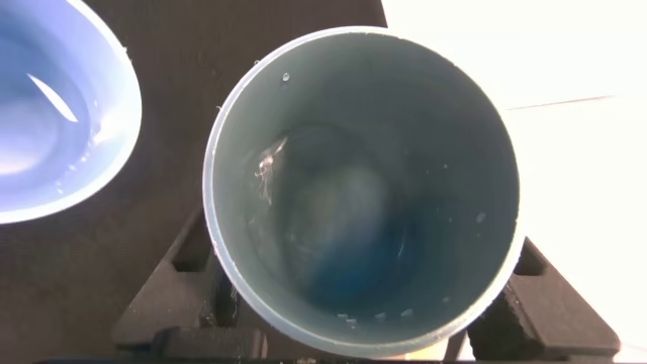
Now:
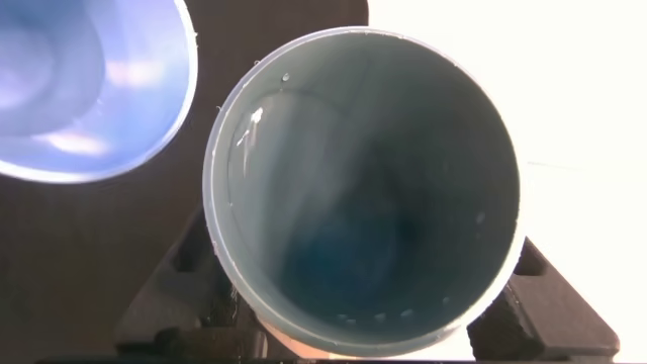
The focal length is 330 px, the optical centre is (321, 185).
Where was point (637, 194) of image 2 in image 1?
out of view
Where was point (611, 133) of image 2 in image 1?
out of view
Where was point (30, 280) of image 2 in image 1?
[87, 319]
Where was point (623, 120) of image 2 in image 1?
out of view
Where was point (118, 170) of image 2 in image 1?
[74, 199]
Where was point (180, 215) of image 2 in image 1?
hidden
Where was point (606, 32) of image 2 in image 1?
out of view
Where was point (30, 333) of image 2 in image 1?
out of view
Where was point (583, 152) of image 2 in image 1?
out of view
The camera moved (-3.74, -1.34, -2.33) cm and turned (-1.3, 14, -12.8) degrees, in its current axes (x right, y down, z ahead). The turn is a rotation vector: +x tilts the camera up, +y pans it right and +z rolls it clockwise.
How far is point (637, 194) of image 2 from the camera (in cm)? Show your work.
Match in image 1: out of view, so can't triangulate
Estimated depth ≈ 39.3 cm
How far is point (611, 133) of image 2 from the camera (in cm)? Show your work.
Match in image 1: out of view, so can't triangulate
Estimated depth ≈ 39.3 cm
